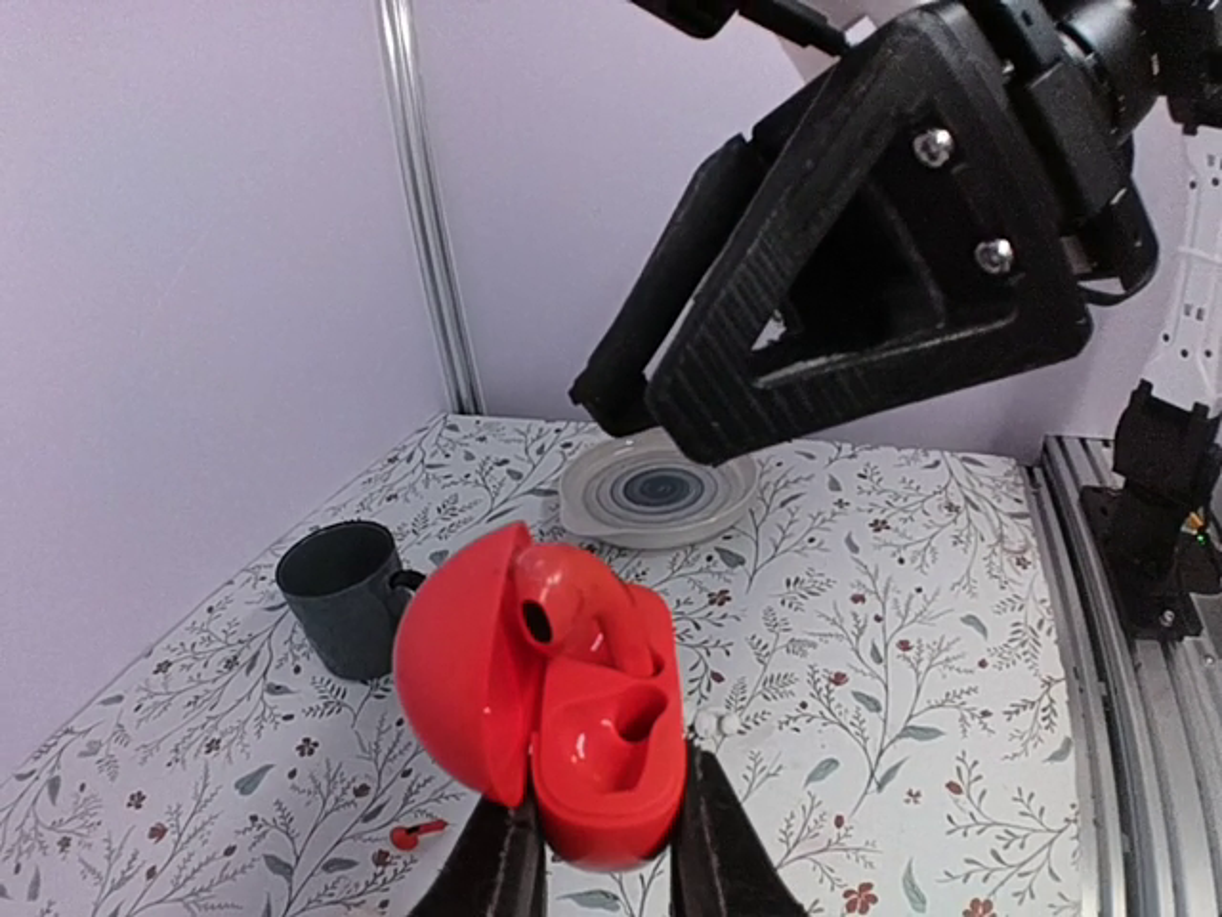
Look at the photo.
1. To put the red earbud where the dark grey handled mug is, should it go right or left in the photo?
left
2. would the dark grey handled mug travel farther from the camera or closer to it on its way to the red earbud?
closer
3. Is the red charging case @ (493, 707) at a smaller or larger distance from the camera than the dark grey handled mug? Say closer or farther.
closer
